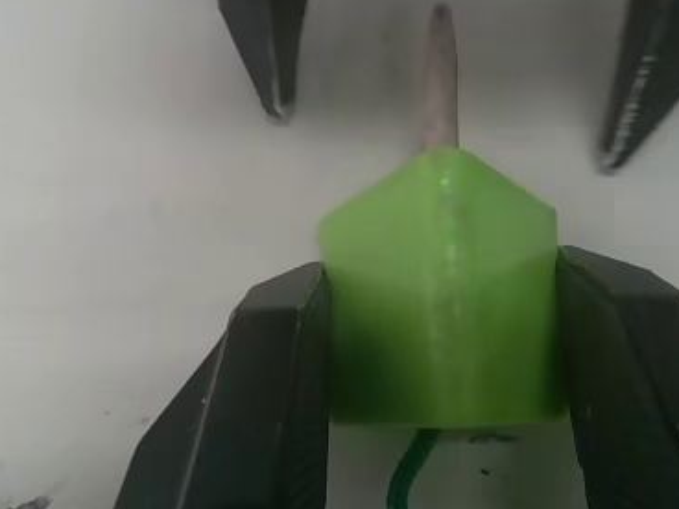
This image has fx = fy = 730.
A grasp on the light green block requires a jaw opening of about 2.8 cm.
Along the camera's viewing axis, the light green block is 8.0 cm out.
